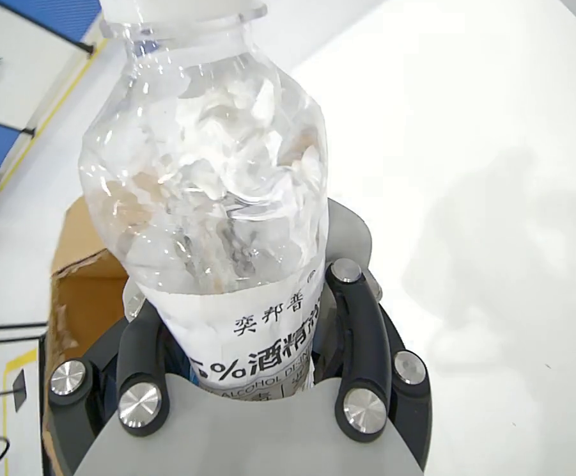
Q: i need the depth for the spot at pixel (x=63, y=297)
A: 0.474 meters
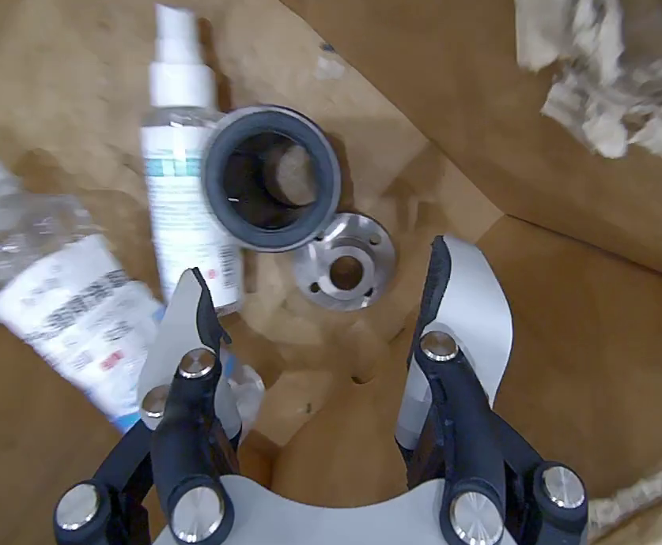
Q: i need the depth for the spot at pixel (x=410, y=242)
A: 0.215 meters
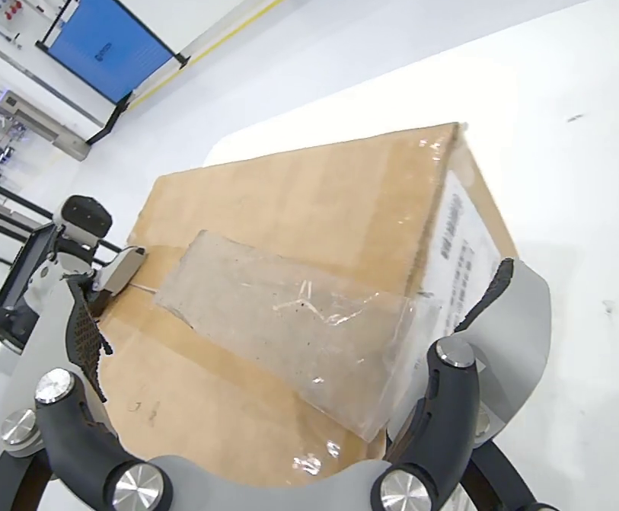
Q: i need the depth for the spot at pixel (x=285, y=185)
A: 0.240 meters
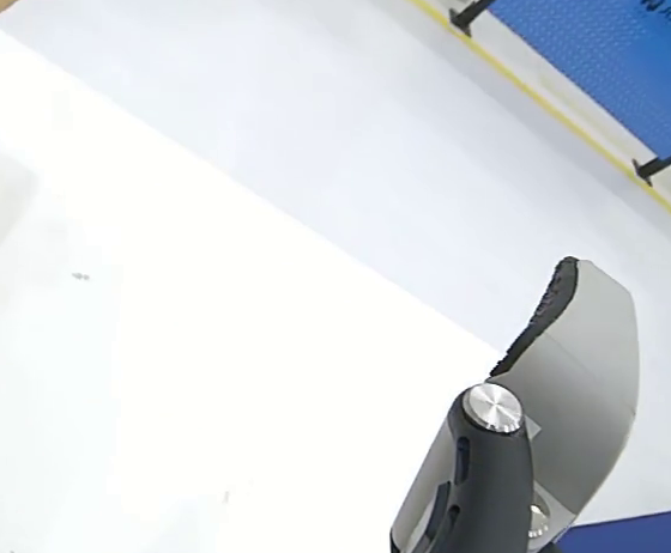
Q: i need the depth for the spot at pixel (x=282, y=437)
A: 0.381 meters
